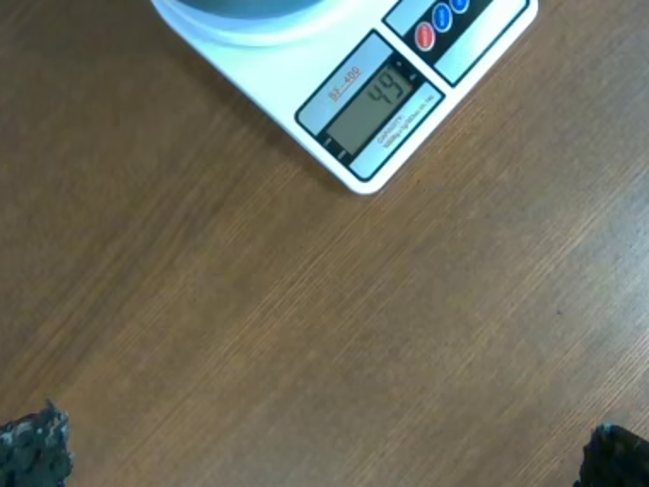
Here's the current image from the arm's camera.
For the fingers to point straight at the display, how much horizontal and vertical travel is needed?
(1) left by 28 mm, then up by 15 mm (2) right by 28 mm, then up by 15 mm
Answer:
2
Fingertips to the white scale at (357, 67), what's the distance?
(1) 130 mm (2) 254 mm
Answer:
2
Along the approach vector, what's the offset from the TCP to the display?
(1) 385 mm (2) 247 mm
Answer:
2
